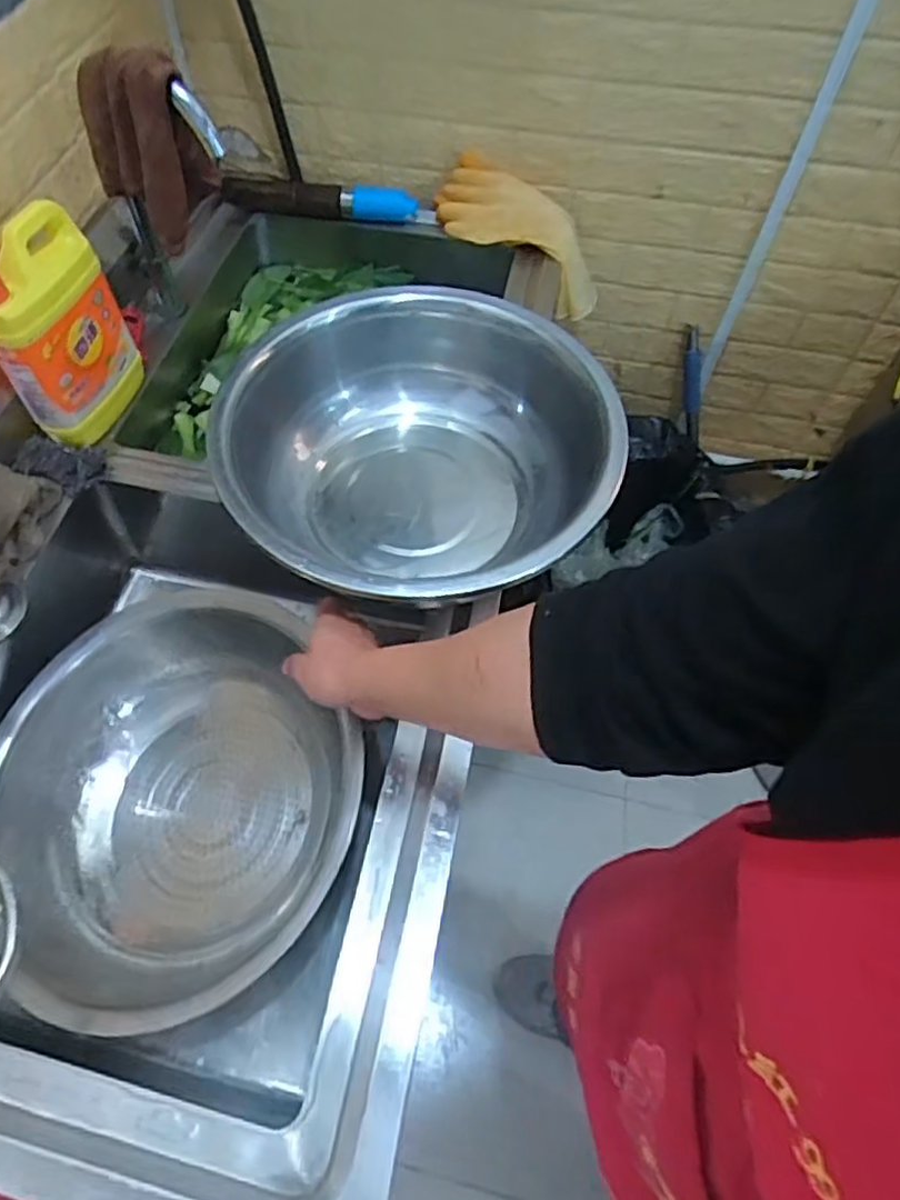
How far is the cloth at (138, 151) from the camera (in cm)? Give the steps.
Endpoints: (101, 49), (182, 250)
Physical size ≈ 23.1 cm
Apparent size = sqrt((182 - 101)^2 + (250 - 49)^2) = 217 px
Focal length ≈ 760 px
Distance = focal length * physical size / apparent size = 760 * 23.1 / 217 = 80.9 cm
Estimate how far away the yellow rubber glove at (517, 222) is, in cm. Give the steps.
Endpoints: (444, 183), (596, 300)
Physical size ≈ 27.9 cm
Apparent size = sqrt((596 - 444)^2 + (300 - 183)^2) = 192 px
Distance = focal length * physical size / apparent size = 760 * 27.9 / 192 = 110.4 cm
